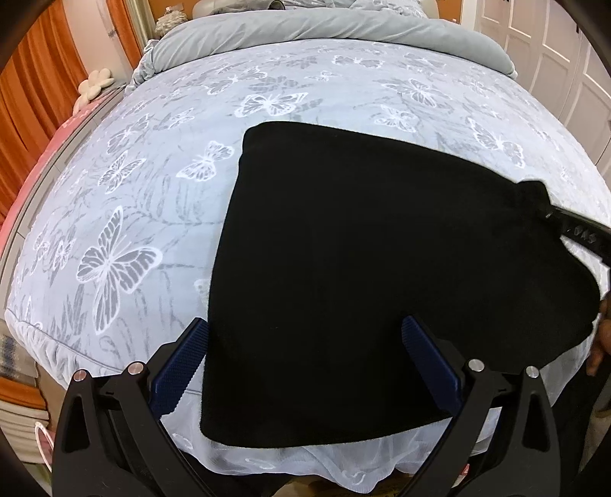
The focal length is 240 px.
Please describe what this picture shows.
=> A wide-angle view shows a black piece of fabric spread over a bed, with gripper fingers in the foreground and another gripper holding the fabric's corner at the right.
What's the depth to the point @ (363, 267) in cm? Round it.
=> Roughly 13 centimetres
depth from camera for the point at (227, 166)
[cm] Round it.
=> Roughly 25 centimetres
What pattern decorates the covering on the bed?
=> It is decorated with butterflies and leafy plant shapes.
